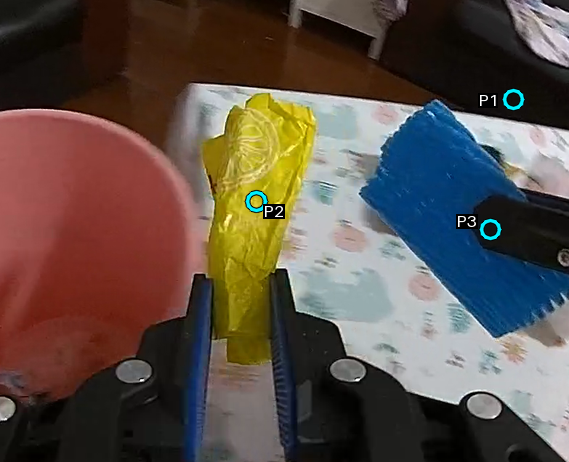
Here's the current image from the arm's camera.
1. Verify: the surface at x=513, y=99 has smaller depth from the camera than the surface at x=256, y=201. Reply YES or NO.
NO
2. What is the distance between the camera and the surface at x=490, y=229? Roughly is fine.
0.15 meters
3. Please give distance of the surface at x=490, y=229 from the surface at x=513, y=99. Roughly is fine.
1.41 meters
